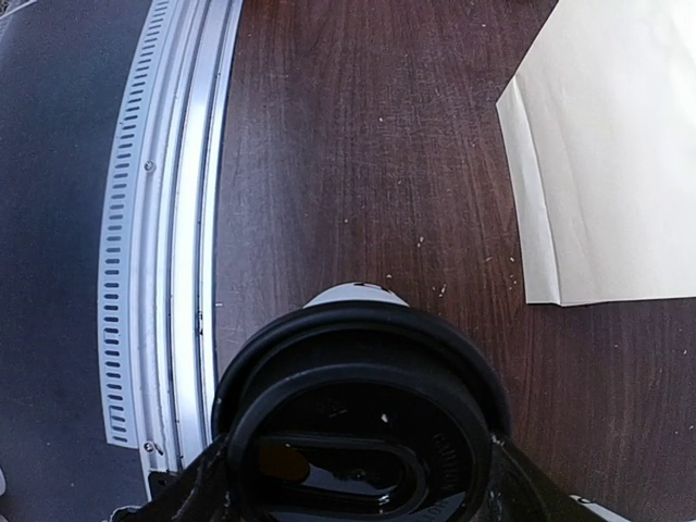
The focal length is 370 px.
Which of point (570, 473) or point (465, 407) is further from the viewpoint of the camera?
point (570, 473)

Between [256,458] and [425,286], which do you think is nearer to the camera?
[256,458]

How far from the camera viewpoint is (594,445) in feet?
1.004

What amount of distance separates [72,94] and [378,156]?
1.258 feet

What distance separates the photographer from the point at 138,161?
32.2cm

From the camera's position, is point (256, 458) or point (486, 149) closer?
point (256, 458)

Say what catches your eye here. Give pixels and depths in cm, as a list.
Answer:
- black lid (359, 436): 8.1 cm

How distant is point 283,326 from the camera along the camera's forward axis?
3.66 inches

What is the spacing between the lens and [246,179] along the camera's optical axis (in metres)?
0.327

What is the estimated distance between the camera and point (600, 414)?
311 millimetres

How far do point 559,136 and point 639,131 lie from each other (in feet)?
0.288

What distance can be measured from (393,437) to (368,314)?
3.1 cm

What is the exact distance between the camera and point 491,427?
9.2 centimetres

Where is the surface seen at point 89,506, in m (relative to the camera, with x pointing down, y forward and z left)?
(0.274, 0.270, 0.292)

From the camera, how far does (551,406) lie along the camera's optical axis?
0.311 m

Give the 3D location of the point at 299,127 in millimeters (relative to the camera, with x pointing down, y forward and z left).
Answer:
(-125, 336, 51)

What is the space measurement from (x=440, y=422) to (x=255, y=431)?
0.044 m

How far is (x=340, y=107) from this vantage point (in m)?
0.340
